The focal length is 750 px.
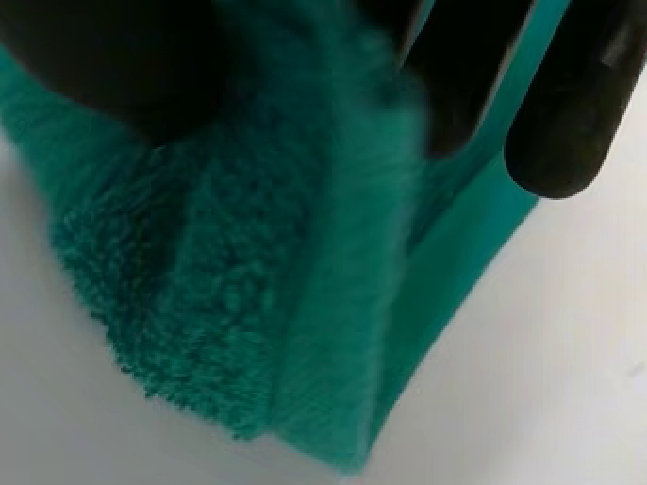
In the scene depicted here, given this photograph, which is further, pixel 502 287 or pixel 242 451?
pixel 502 287

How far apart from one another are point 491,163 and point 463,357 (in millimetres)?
54

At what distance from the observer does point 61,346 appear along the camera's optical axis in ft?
0.444

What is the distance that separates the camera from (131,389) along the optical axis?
0.139 m

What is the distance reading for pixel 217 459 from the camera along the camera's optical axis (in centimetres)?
14.1

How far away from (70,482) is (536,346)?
0.347 feet

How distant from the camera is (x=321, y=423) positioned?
0.142 metres

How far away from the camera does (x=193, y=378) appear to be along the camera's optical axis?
139 mm

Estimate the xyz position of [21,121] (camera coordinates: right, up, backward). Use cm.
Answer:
(-5.9, 2.4, -14.4)

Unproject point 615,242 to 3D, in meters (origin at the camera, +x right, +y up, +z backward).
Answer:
(0.079, 0.000, -0.202)

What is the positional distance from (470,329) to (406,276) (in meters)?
0.019

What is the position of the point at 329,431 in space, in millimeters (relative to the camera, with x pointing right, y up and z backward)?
(1, -35, -143)

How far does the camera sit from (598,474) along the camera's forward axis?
171 mm

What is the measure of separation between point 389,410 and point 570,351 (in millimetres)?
52

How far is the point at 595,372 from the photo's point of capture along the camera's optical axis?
181mm

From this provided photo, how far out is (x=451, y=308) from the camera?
17.1cm

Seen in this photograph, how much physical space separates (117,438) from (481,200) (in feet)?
0.338

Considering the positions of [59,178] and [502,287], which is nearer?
[59,178]

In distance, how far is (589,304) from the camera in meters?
0.189

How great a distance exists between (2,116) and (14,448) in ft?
0.206
